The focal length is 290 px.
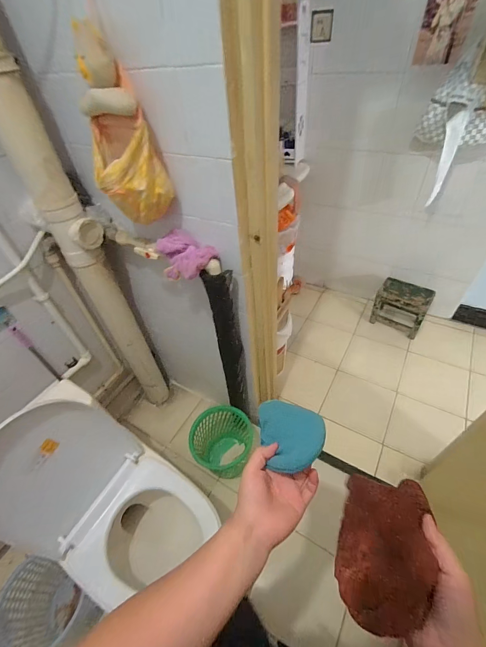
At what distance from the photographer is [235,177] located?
65.0 cm

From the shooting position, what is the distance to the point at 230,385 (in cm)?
118.1

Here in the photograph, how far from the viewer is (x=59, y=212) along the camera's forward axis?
83.9 cm

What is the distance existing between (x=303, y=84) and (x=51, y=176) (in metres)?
1.203

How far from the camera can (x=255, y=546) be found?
336mm

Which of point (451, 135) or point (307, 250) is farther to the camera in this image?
point (307, 250)

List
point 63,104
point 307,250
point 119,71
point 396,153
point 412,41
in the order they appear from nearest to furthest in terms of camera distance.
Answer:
1. point 119,71
2. point 63,104
3. point 412,41
4. point 396,153
5. point 307,250

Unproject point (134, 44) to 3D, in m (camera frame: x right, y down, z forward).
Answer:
(-0.207, -0.532, 0.561)

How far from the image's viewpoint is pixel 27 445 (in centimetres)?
73.3

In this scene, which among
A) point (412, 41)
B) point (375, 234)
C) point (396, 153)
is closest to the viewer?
point (412, 41)

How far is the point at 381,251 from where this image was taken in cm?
179.3

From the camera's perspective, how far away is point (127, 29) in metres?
0.552

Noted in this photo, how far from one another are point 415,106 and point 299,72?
1.732 ft

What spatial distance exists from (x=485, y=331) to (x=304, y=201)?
4.232 feet

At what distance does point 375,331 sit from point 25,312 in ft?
5.640

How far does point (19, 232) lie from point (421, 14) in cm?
162.3

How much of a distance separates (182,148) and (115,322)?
0.723 metres

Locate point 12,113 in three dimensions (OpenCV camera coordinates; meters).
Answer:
(-0.530, -0.483, 0.676)

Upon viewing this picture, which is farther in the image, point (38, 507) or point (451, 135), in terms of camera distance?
point (451, 135)

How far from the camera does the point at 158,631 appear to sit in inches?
11.20

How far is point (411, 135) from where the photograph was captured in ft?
4.230

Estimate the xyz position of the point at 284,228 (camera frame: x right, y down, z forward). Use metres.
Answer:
(0.197, -0.455, 1.412)

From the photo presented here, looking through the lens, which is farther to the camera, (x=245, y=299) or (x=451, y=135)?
(x=451, y=135)
